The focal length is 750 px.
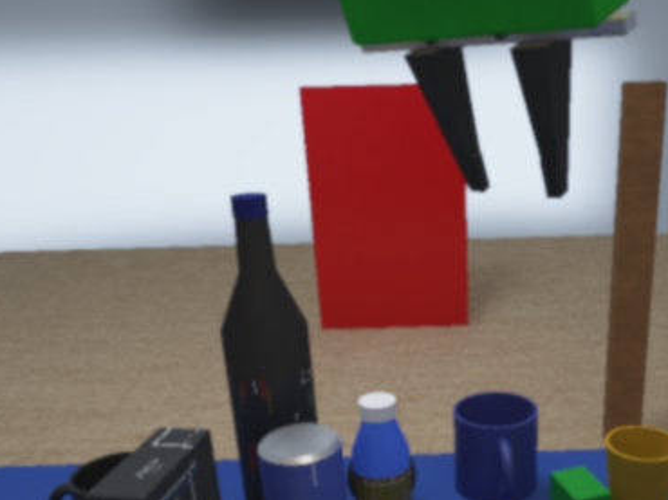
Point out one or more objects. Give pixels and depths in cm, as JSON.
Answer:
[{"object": "bottle", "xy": [262, 349], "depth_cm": 64.3}, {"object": "cup", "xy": [641, 481], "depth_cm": 57.4}]

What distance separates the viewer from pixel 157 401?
106.89 inches

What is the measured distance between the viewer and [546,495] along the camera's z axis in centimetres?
68.7

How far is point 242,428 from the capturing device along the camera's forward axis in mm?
671

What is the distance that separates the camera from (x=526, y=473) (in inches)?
26.68

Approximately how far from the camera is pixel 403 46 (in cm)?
33.9

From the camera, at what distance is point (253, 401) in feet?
2.15
